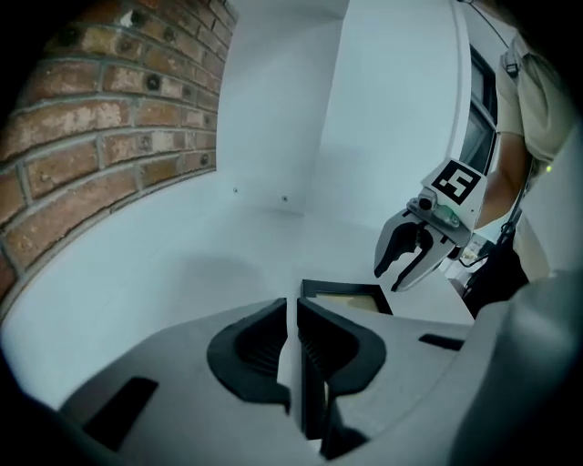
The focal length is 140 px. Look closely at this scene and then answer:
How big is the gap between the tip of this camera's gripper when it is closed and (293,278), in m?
0.085

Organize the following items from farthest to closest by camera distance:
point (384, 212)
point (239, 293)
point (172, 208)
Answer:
point (384, 212) → point (172, 208) → point (239, 293)

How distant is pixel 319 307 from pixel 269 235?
18.8 centimetres

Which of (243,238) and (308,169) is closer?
(243,238)

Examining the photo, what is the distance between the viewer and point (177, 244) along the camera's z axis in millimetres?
188

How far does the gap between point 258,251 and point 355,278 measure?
0.548ft

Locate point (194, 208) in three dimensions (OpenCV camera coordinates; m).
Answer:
(-0.200, -0.049, 0.242)

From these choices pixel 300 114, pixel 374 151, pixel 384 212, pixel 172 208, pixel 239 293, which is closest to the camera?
pixel 239 293

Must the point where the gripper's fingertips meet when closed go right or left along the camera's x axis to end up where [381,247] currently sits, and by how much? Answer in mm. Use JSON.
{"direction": "right", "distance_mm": 121}

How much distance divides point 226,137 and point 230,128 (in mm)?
24

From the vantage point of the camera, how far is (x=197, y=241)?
20.7 cm

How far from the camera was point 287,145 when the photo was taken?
27.3 centimetres

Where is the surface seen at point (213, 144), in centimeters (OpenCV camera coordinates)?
(-25.9, -28.9, 36.5)

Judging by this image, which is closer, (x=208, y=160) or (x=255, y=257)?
(x=255, y=257)

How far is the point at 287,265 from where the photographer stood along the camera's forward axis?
211 millimetres

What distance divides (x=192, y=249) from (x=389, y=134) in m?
0.467

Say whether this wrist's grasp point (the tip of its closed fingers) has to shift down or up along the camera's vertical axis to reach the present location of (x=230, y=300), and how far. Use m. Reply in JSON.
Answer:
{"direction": "down", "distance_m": 0.027}

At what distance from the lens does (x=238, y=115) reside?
0.780ft

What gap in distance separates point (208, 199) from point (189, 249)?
142 millimetres

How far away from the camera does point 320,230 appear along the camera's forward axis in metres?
0.307

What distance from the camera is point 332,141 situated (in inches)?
10.42

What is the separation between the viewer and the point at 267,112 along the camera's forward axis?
0.772 feet

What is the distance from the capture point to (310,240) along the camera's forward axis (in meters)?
0.271

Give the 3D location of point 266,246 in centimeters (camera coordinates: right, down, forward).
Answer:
(-4.7, 2.3, 23.7)

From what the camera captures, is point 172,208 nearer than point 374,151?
Yes

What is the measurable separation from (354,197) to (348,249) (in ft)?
0.485

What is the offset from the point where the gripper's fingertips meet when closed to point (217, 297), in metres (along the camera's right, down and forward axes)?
(-0.099, 0.023, 0.034)
